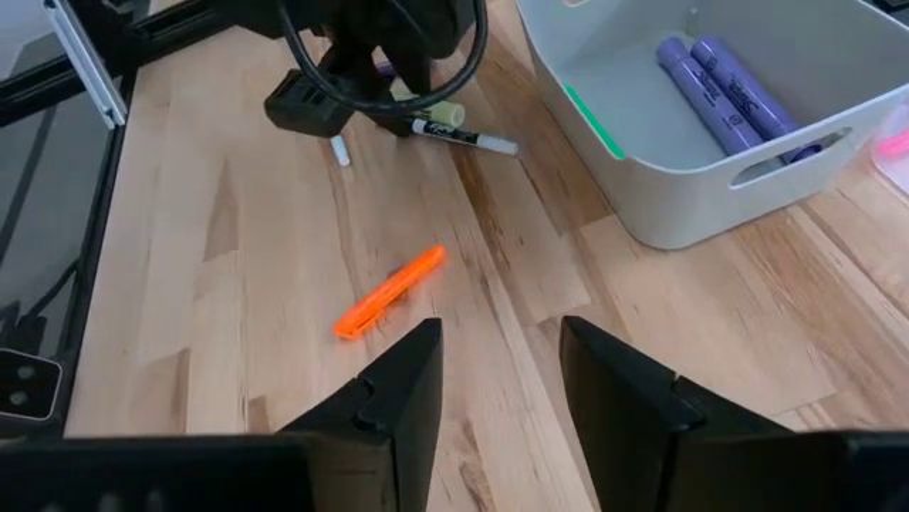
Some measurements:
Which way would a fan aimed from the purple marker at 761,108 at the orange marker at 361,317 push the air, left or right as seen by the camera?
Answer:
left
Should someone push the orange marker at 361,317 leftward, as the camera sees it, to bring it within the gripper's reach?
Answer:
no
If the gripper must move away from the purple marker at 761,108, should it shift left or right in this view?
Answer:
left
